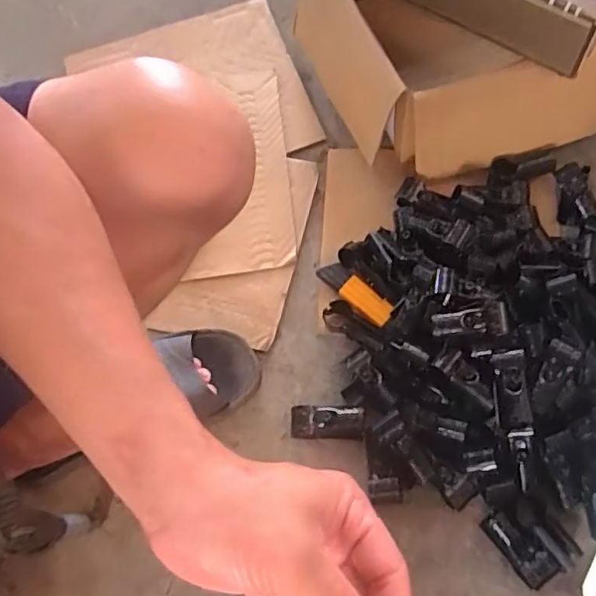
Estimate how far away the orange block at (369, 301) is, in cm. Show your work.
Opposite edges: (343, 283), (388, 320)
True size: about 6.9 cm
Apparent size = sqrt((388 - 343)^2 + (320 - 283)^2) = 58 px
Focal length: about 590 px
Distance = focal length * true size / apparent size = 590 * 6.9 / 58 = 70.2 cm
